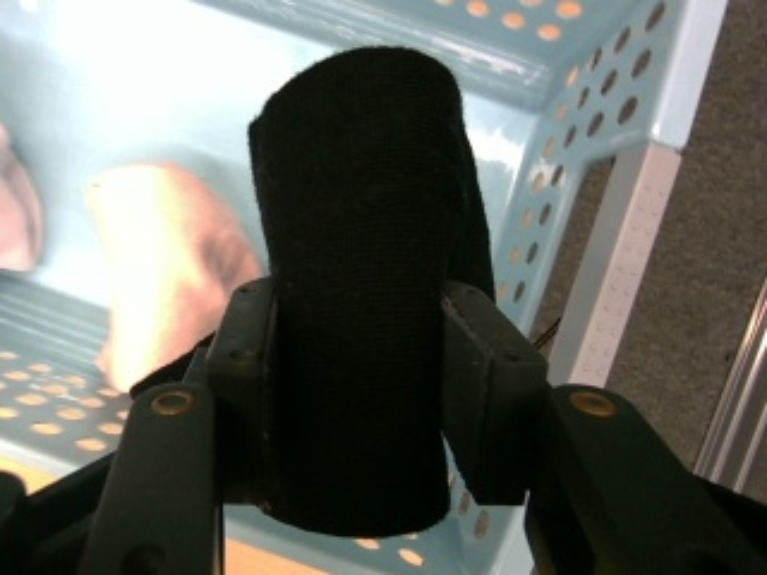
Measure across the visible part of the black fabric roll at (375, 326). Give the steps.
Physical size ~ 8.3 cm
Opposite edges: (364, 48), (384, 534)
Size in pixels = sqrt((384 - 364)**2 + (534 - 48)**2) = 486 px
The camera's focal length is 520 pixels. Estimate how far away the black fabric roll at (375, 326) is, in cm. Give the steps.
Depth = focal length * physical size / size in pixels = 520 * 8.3 / 486 = 8.9 cm
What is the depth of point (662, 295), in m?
0.86
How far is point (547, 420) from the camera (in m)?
0.07
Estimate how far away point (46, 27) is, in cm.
23.2
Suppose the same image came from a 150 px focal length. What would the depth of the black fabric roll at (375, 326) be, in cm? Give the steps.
Depth = focal length * physical size / size in pixels = 150 * 8.3 / 486 = 2.6 cm
